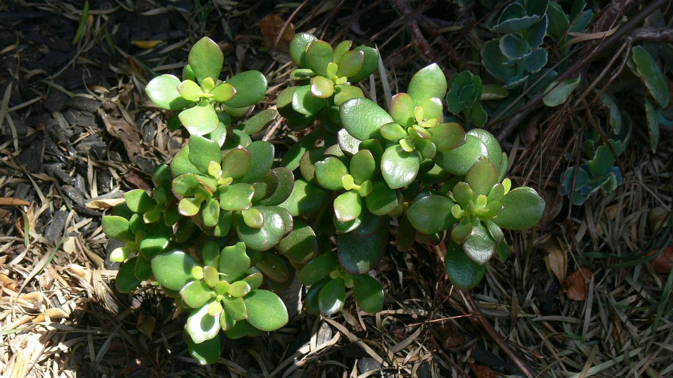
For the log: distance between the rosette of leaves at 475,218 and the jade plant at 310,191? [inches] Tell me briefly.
Approximately 4.1 inches.

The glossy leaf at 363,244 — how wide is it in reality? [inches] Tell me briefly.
Around 1.1 inches across.

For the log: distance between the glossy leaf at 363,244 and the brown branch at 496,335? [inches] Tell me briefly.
Estimated: 6.8 inches.

